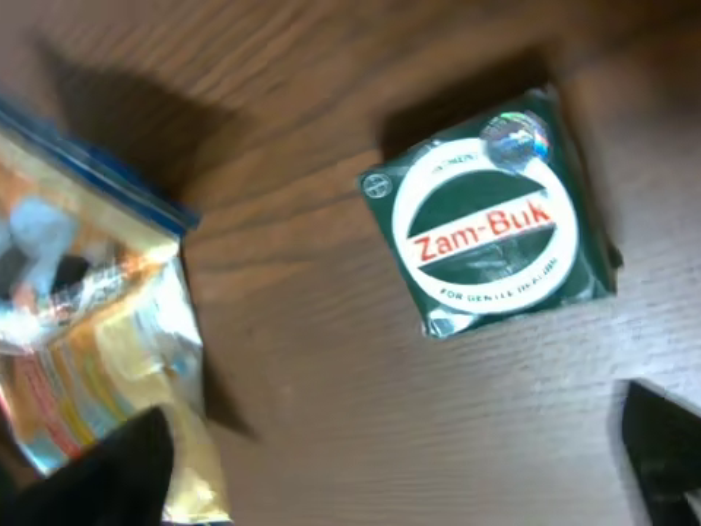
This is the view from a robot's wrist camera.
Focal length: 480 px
Can you tell how far the spot at pixel [79, 32] is from the camera in centimeters? Round it. Number only.
22
Where along the depth axis is the spot at pixel [544, 272], counting from the camera in centimeters? Round it. Number only.
14
The green Zam-Buk box located at [491, 233] from the spot at pixel [478, 288], distance in centimeters? Round it. Number only.
2
